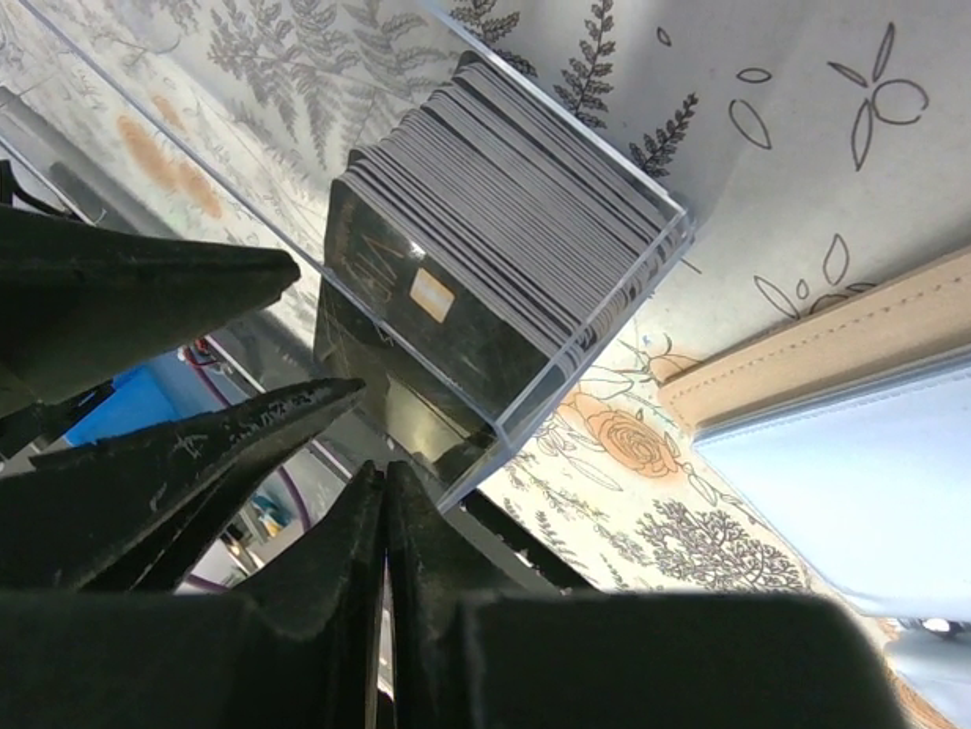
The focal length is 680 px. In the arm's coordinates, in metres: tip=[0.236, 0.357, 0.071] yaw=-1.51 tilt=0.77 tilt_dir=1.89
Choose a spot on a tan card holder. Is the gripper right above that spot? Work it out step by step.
Tan card holder: pixel (970, 298)
Going straight down, the gripper lands at: (429, 426)
Offset right in the image ≈ 0.062 m
Offset up in the image ≈ 0.057 m
Image right, in the arm's axes = (cos(yaw), sin(yaw)) = (cos(-1.51), sin(-1.51)) = (0.061, -0.998)
Image up, in the arm's axes = (-sin(yaw), cos(yaw)) = (0.998, 0.061)
Move = offset right × image right + offset up × image up = 0.062 × (0.061, -0.998) + 0.057 × (0.998, 0.061) = (0.061, -0.058) m
Target = tip + move = (0.236, 0.357) + (0.061, -0.058) = (0.297, 0.299) m
Length of the move = √(0.061² + (-0.058)²) = 0.084 m
Lined up (within 0.02 m)? 0.084 ≥ 0.02, so no
